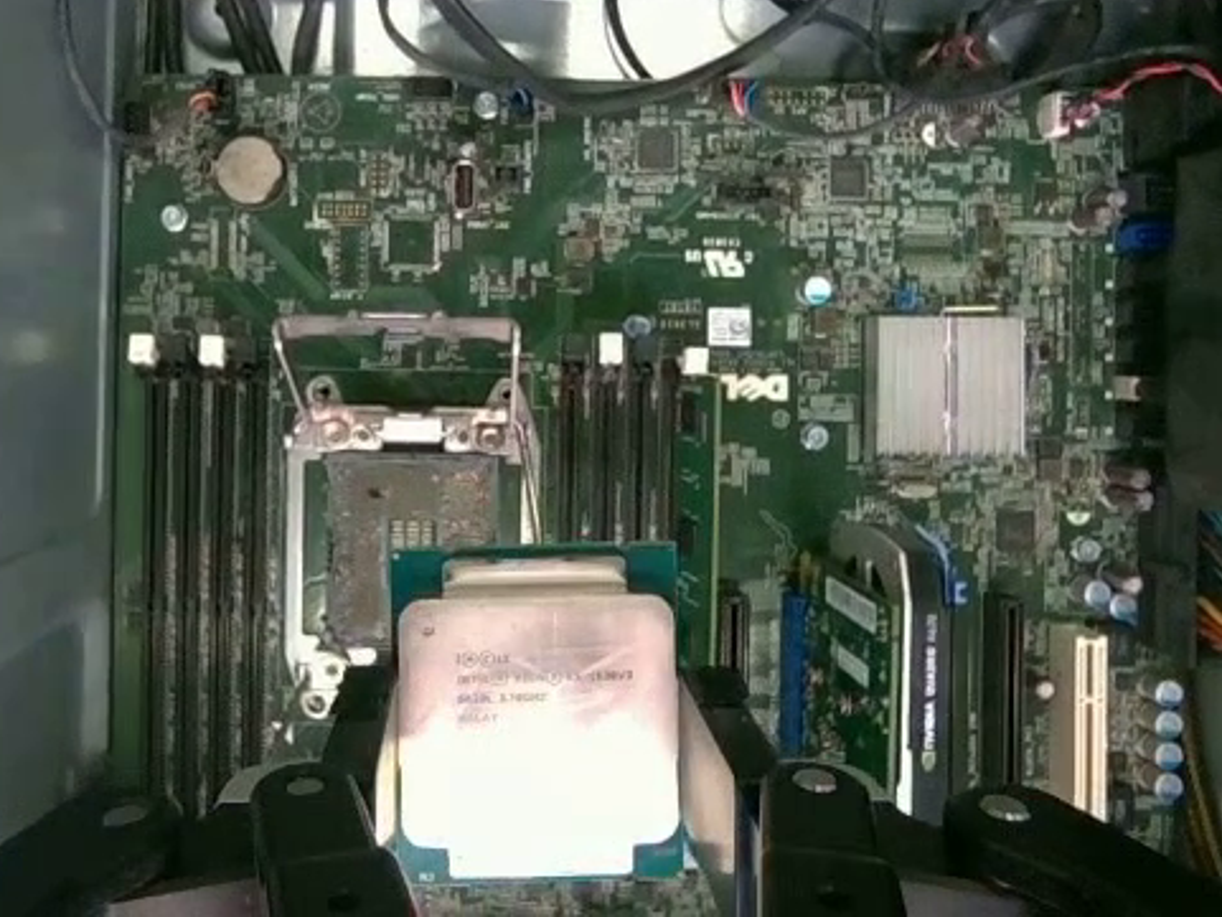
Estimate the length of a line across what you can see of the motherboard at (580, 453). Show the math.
Physical span ≈ 30.4 cm
Endpoints: (120, 441), (1138, 468)
Span in the image = √((1138 - 120)² + (468 - 441)²) = 1018 px
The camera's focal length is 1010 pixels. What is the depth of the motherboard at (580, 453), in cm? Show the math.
Distance from the camera = focal length × physical span / span in the image = 1010 × 30.4 / 1018 = 30.2 cm
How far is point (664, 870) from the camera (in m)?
0.154
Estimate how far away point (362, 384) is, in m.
0.304
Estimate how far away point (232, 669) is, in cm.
30.2
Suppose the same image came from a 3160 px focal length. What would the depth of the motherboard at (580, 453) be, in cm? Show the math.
Distance from the camera = focal length × physical span / span in the image = 3160 × 30.4 / 1018 = 94.4 cm
